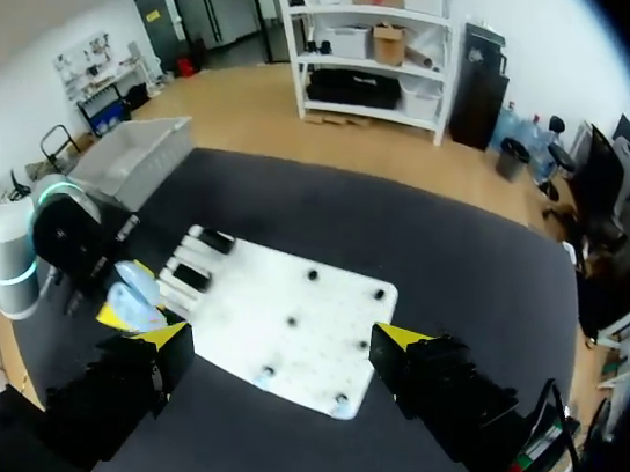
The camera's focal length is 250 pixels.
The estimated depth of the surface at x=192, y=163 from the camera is 17.5 in.
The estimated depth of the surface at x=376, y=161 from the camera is 60.5 in.
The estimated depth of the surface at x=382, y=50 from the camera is 46.6 in.
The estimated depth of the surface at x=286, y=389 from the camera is 8.4 in.
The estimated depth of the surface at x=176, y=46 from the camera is 109.2 in.
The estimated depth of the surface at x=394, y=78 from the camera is 64.4 in.
